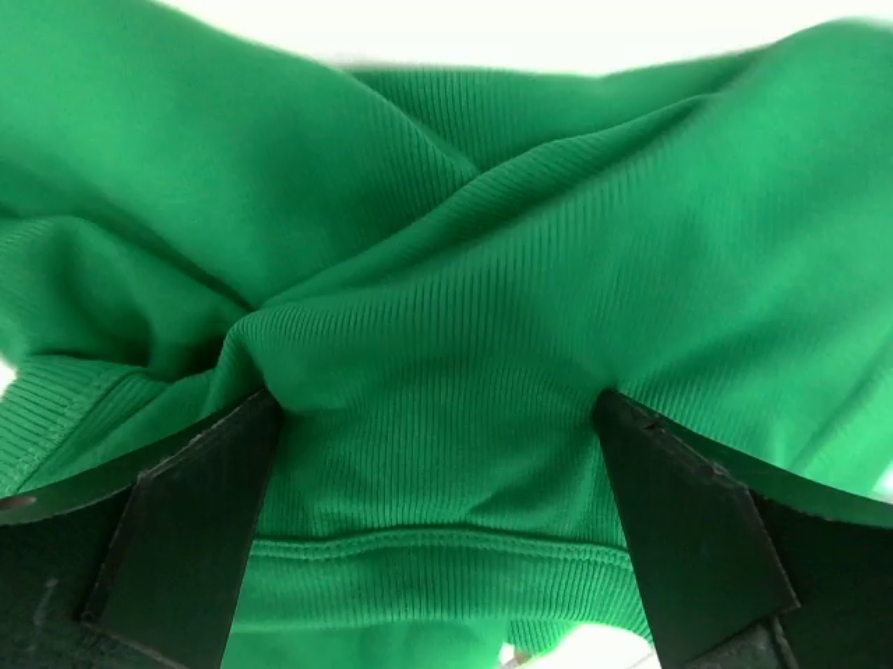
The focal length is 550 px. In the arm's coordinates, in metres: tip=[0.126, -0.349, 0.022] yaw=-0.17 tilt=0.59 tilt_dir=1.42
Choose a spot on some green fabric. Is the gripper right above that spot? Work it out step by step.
Green fabric: at (438, 254)
Where the gripper would land: (441, 410)
Error right in the image ≈ -0.001 m
Error up in the image ≈ 0.045 m
Image right, in the arm's axes = (cos(yaw), sin(yaw)) = (cos(-0.17), sin(-0.17)) = (0.986, -0.169)
Image up, in the arm's axes = (-sin(yaw), cos(yaw)) = (0.169, 0.986)
Move = error right * image right + error up * image up = -0.001 * (0.986, -0.169) + 0.045 * (0.169, 0.986) = (0.007, 0.045) m
Goal = tip + move = (0.126, -0.349) + (0.007, 0.045) = (0.133, -0.304) m
Length of the move = sqrt(0.007^2 + 0.045^2) = 0.046 m
Lined up (within 0.02 m)? 0.046 >= 0.02, so no
